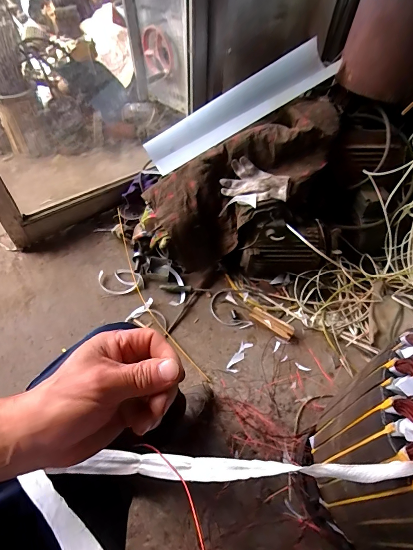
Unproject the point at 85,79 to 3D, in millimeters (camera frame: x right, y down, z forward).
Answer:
(-367, -594, 1006)

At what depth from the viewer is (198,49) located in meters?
0.999

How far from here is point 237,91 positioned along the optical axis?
3.394 ft

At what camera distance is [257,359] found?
919mm

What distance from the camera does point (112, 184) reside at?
1165mm

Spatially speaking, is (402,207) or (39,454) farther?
(402,207)

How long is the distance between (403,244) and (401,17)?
0.600 metres

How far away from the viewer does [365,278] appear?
1023 mm

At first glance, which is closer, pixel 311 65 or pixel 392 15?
pixel 392 15

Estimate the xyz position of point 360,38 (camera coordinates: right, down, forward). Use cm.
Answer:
(42.7, -65.7, 91.8)

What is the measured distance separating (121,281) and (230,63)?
2.668ft

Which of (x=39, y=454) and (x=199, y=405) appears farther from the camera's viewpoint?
(x=199, y=405)

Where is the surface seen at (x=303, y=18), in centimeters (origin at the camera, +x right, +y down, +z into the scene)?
(39.4, -104.2, 134.3)

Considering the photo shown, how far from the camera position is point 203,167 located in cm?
93.9

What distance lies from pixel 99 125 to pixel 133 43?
1.124ft

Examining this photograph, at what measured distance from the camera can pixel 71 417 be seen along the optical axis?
219 mm

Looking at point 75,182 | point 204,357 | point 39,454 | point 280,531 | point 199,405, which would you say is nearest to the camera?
point 39,454

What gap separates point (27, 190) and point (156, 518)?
1.274 m

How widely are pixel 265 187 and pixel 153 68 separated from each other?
815mm

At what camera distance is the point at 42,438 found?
0.727 feet

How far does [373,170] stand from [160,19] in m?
0.985

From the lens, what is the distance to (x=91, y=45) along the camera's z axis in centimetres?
149.2

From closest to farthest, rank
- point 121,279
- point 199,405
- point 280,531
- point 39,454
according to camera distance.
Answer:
1. point 39,454
2. point 280,531
3. point 199,405
4. point 121,279
